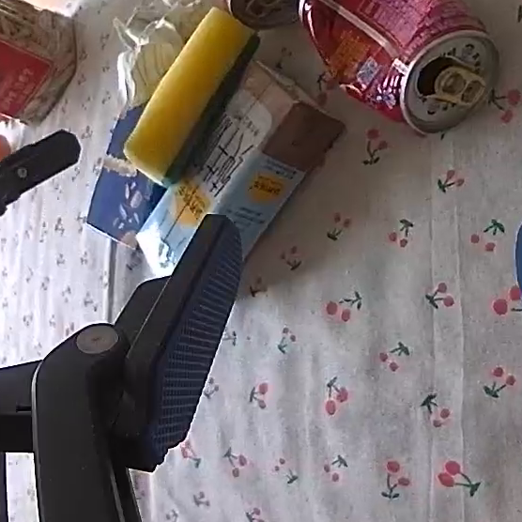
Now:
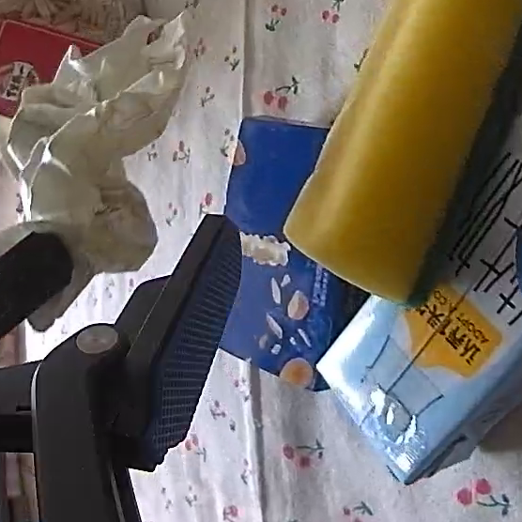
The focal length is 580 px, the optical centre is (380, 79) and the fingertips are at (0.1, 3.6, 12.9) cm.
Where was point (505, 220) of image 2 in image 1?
[218, 146]
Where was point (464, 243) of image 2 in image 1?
[202, 158]
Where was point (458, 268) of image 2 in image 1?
[198, 170]
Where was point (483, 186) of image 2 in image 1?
[213, 130]
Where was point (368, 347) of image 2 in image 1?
[159, 217]
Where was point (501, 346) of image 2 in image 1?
[209, 208]
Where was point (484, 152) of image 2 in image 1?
[214, 113]
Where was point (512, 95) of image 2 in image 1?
[230, 87]
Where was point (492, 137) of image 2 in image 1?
[217, 106]
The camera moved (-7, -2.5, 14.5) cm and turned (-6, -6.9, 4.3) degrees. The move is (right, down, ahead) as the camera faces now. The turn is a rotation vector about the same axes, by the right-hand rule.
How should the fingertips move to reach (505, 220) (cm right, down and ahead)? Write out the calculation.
In image 1: (218, 146)
Lens distortion: small
Corrected for the turn = (218, 146) rotated by (6, 6.9, -4.3) degrees = (295, 93)
Shift in x = 295 − 505 = -210 px
Pixels from centre = 295 − 380 = -85 px
Depth = (focal length × move right − pixels from centre × move ahead) ÷ shift = (580 × (-7) − (-85) × 14.5) ÷ (-210) = (-4060 − (-1232.5)) ÷ (-210) = -2827.5 ÷ (-210) = 13.5 cm
Right of the camera = (x − centre x) × depth ÷ focal length = (505 − 380) × 13.5 ÷ 580 = 2.9 cm
Down from the camera = (y − centre y) × depth ÷ focal length = (220 − 79) × 13.5 ÷ 580 = 3.3 cm
From the fingertips = (right, down, depth) − fingertips = (2.9, 3.3, 13.5) − (0.1, 3.6, 12.9) = (2.8, -0.3, 0.6) cm
Would the fingertips close on that exact spot? maybe
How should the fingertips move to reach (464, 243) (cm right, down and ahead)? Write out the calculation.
In image 1: (202, 158)
Lens distortion: small
Corrected for the turn = (202, 158) rotated by (6, 6.9, -4.3) degrees = (281, 105)
Shift in x = 281 − 464 = -183 px
Pixels from centre = 281 − 380 = -99 px
Depth = (focal length × move right − pixels from centre × move ahead) ÷ shift = (580 × (-7) − (-99) × 14.5) ÷ (-183) = (-4060 − (-1435.5)) ÷ (-183) = -2624.5 ÷ (-183) = 14.3 cm
Right of the camera ≈ 2.1 cm
Down from the camera ≈ 4.2 cm
From the fingertips = (right, down, depth) − fingertips = (2.1, 4.2, 14.3) − (0.1, 3.6, 12.9) = (2.0, 0.6, 1.4) cm
Would the fingertips close on that exact spot? maybe
